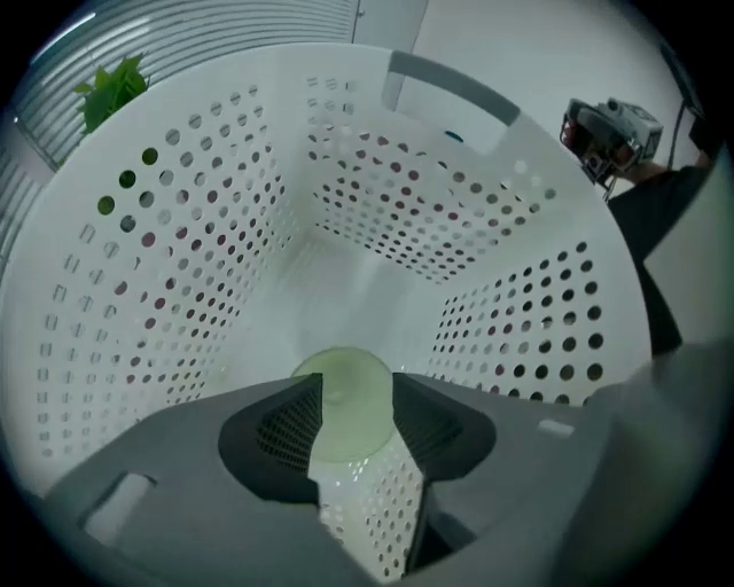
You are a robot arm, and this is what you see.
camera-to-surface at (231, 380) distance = 18.9 cm
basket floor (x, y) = (345, 288)
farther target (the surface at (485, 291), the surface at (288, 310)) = the surface at (288, 310)
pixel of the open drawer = no open drawer visible
